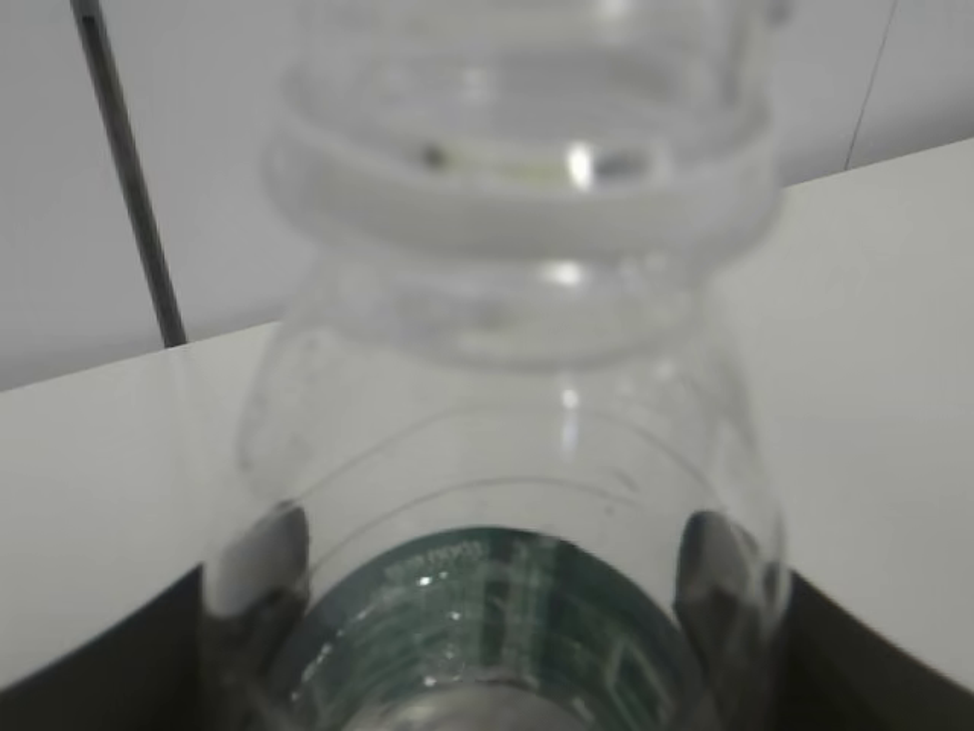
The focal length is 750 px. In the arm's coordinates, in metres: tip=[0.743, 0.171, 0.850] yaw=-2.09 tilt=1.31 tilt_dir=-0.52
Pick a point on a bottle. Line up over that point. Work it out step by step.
Bottle: at (518, 383)
Going straight down, the gripper lands: below the image
Offset right in the image ≈ 0.009 m
Offset up in the image ≈ 0.152 m
Image right, in the arm's axes = (cos(yaw), sin(yaw)) = (cos(-2.09), sin(-2.09)) = (-0.496, -0.868)
Image up, in the arm's axes = (-sin(yaw), cos(yaw)) = (0.868, -0.496)
Move = offset right × image right + offset up × image up = 0.009 × (-0.496, -0.868) + 0.152 × (0.868, -0.496) = (0.127, -0.083) m
Target = tip + move = (0.743, 0.171) + (0.127, -0.083) = (0.870, 0.088) m
Distance to move = √(0.127² + (-0.083)²) = 0.152 m
Already lined up (within 0.02 m)? 0.152 ≥ 0.02, so no
